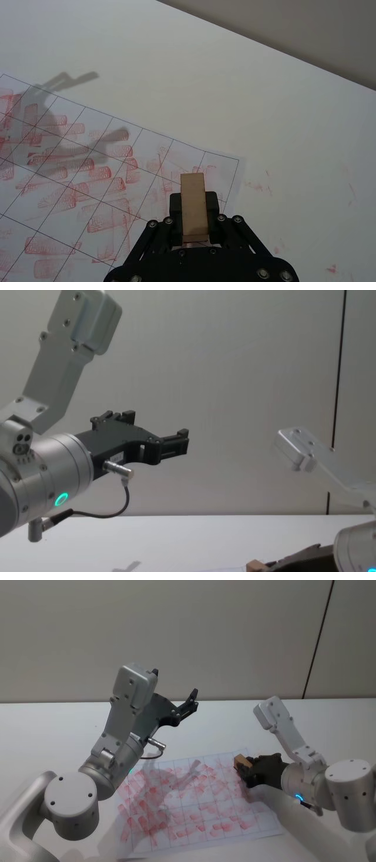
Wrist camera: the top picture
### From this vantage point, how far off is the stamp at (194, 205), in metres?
0.16

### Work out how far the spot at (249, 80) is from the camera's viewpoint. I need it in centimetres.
26

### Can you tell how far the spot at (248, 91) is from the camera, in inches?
10

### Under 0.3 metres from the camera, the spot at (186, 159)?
yes

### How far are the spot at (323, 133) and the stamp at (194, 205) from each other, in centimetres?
16

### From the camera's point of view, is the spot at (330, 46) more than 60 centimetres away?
no

